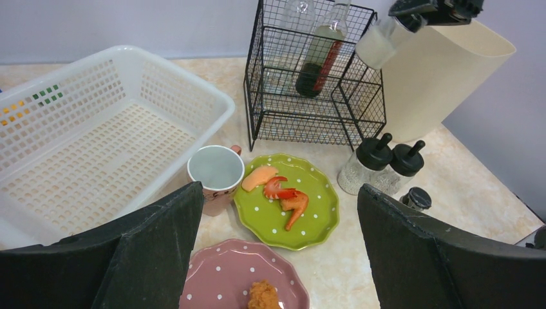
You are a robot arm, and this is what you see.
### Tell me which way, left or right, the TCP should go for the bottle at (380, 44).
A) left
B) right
B

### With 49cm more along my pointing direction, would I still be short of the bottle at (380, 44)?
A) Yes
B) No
B

